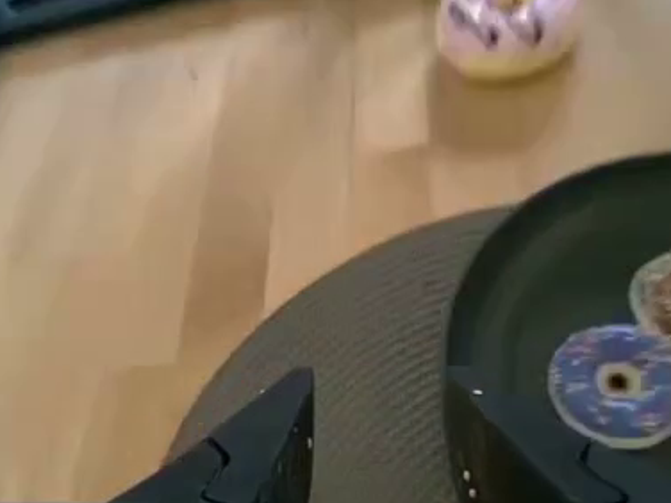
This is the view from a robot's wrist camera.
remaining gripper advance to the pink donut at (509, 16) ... 25 cm.
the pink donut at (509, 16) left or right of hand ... Right.
